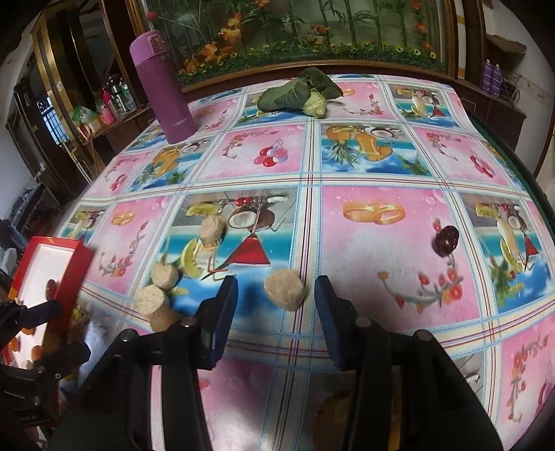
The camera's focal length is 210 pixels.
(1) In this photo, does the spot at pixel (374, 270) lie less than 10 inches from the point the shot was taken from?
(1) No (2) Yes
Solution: 2
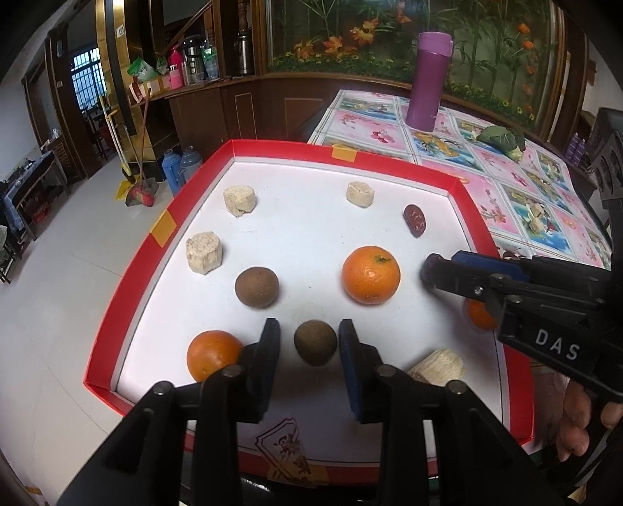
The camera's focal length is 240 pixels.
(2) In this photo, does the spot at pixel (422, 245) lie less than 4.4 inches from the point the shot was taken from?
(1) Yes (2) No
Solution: 2
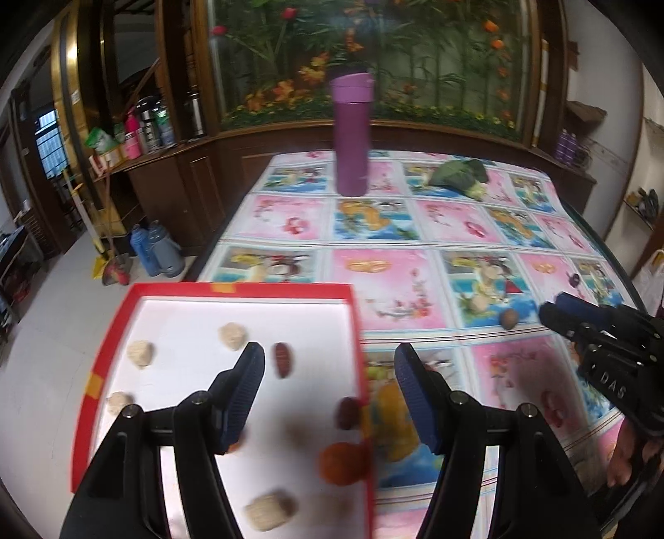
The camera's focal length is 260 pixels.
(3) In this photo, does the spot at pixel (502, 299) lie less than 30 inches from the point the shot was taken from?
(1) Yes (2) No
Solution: 1
